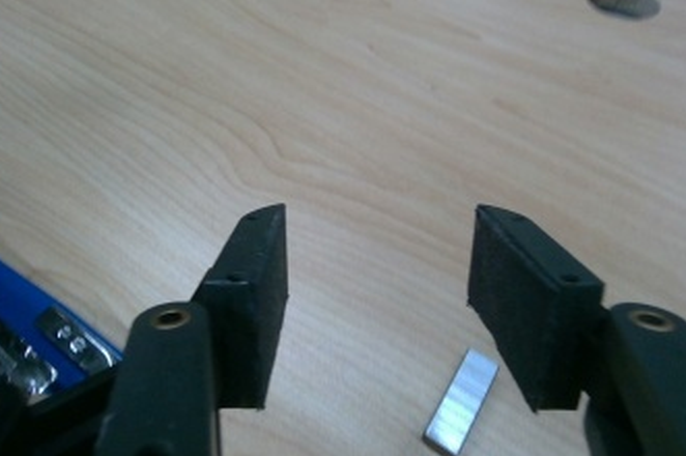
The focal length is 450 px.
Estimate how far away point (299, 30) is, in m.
0.309
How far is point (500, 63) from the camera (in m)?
0.281
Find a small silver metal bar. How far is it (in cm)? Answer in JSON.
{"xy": [463, 401], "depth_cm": 15.5}
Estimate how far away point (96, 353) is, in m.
0.161
